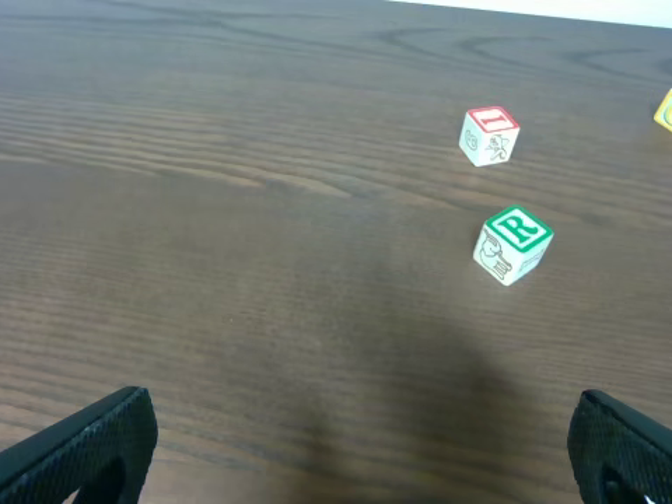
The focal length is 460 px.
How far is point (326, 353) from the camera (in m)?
0.24
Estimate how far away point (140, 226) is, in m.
0.29
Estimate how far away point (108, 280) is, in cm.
26.3
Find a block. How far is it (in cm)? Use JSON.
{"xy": [515, 235], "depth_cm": 25.7}
